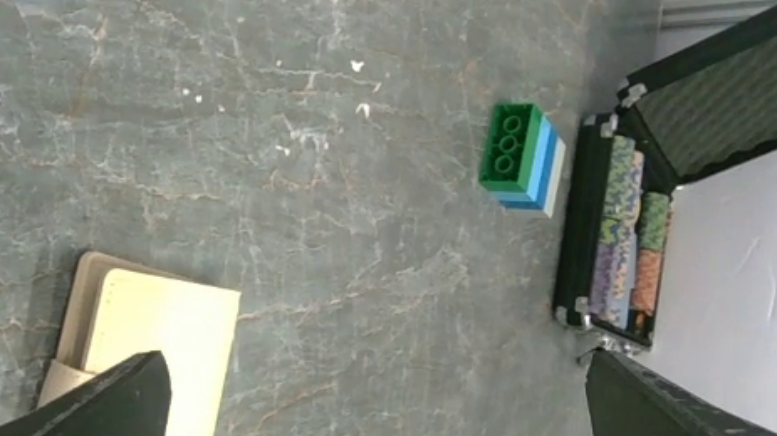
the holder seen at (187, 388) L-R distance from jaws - left by 8.0 cm
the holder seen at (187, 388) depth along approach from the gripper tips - 7.4 cm
